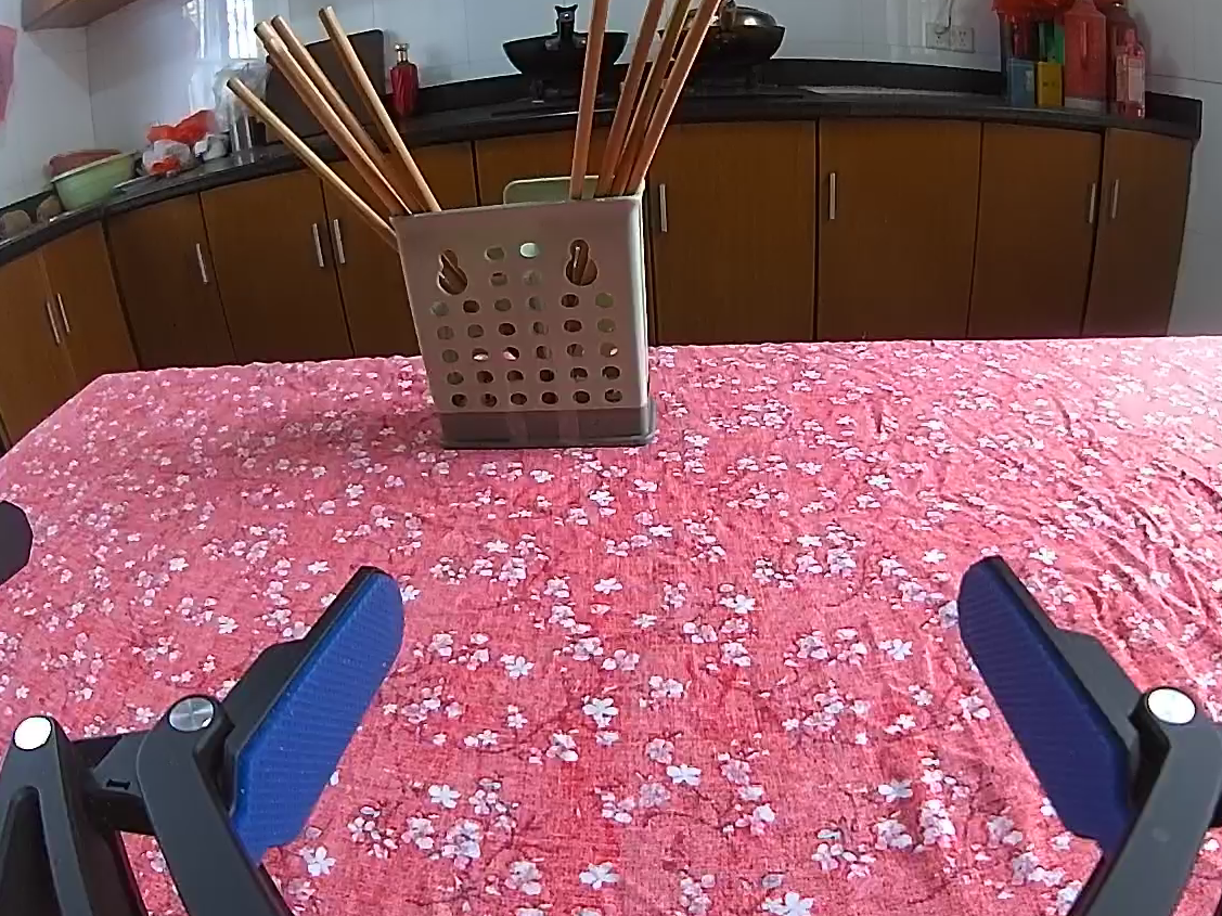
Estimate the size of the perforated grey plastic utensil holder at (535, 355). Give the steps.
True span ≈ 15.7 cm
Edges: (515, 182), (531, 446)
Apparent span = √((531 - 515)² + (446 - 182)²) = 264 px
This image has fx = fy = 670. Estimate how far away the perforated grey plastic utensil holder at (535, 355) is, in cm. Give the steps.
Distance = focal length × true span / apparent span = 670 × 15.7 / 264 = 39.8 cm
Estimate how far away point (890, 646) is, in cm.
24.1
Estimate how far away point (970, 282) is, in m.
1.585
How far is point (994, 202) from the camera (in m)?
1.494
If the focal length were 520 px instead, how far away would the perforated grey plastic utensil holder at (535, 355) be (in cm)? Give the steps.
Distance = focal length × true span / apparent span = 520 × 15.7 / 264 = 30.9 cm
